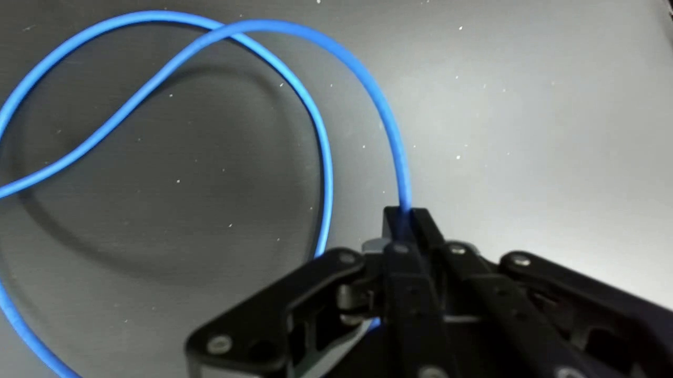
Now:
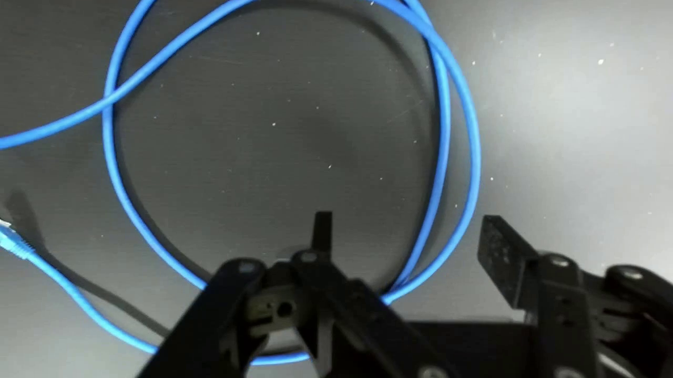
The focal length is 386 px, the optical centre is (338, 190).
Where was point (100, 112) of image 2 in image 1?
out of view
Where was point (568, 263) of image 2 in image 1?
on the gripper
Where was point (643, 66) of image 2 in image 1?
[489, 166]
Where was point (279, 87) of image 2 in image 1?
[188, 148]
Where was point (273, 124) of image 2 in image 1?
[179, 182]
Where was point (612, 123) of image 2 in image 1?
[467, 207]
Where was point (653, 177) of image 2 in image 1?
[495, 251]
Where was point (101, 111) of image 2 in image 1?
out of view
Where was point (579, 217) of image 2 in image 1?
hidden
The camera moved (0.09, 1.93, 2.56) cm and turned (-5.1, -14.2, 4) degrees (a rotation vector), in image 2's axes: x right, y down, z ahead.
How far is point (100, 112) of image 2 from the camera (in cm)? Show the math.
Same point in image 1: out of view, so can't triangulate
Estimated depth ≈ 26.5 cm
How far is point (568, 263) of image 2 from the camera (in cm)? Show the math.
Same point in image 1: it moves with the camera, so can't triangulate
Estimated depth ≈ 12.1 cm
